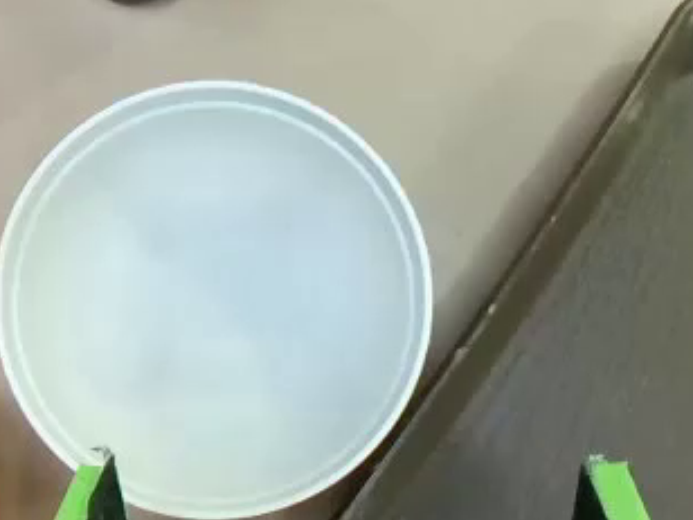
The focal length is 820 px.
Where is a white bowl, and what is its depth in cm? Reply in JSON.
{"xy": [217, 289], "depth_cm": 25.1}
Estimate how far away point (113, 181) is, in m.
0.229
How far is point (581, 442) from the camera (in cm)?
25.4
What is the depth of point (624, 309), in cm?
26.3
